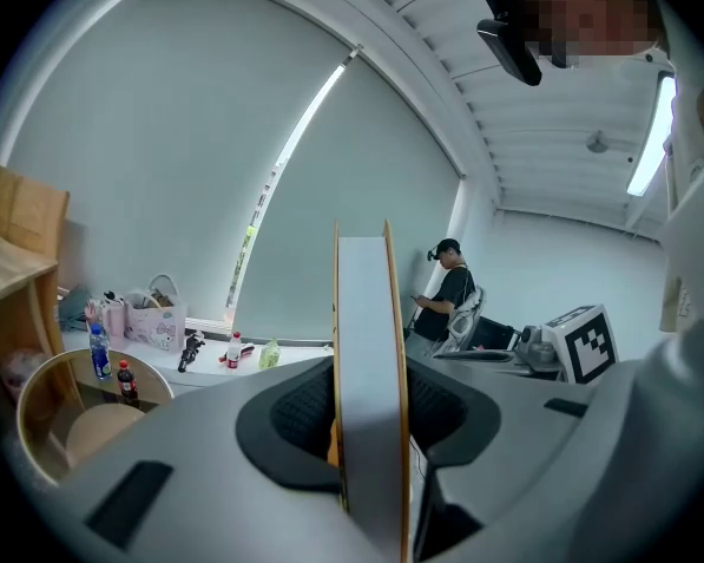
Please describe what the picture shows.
A gripper holds an upright white item with tan outer faces in a room with large grey blinds, where a person in a black cap stands in the background and bottles and bags are set out at the left.
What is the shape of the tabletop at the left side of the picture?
Round
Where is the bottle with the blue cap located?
The bottle with the blue cap is on the round table at the left.
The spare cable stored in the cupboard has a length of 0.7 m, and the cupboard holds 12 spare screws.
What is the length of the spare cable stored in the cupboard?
0.7 m
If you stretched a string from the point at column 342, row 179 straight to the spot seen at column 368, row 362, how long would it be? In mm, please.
1165 mm
